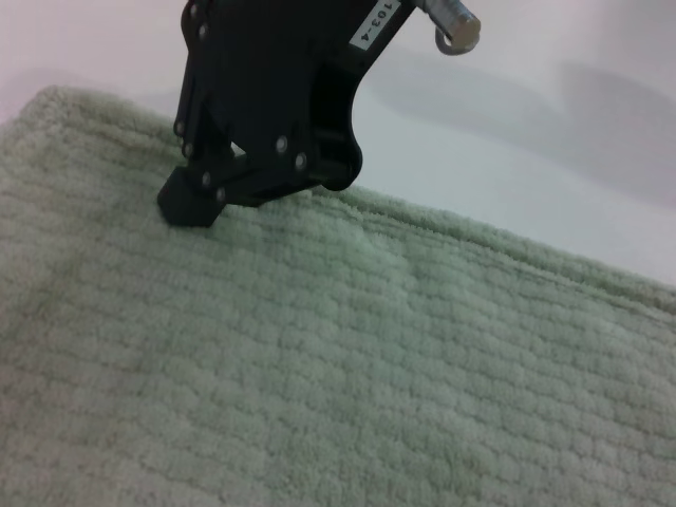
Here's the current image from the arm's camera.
<question>Length of the straight line joining point (319, 141) and point (374, 429) (centimeters)?</question>
<answer>Best guess: 9.7 centimeters.</answer>
<question>what is distance of point (345, 324) to the camera
Answer in centimeters.</question>
<answer>Roughly 24.0 centimeters from the viewpoint.</answer>
<question>farther from camera: point (667, 175) or point (224, 369)?</question>
<answer>point (667, 175)</answer>
<question>Estimate the distance from the camera to point (374, 429). Answer in centimeters.</question>
<answer>About 21.4 centimeters from the camera.</answer>
<question>How far is point (319, 141) from me, looking through this camera (centimeters)?</question>
<answer>The camera is 20.5 centimeters from point (319, 141).</answer>
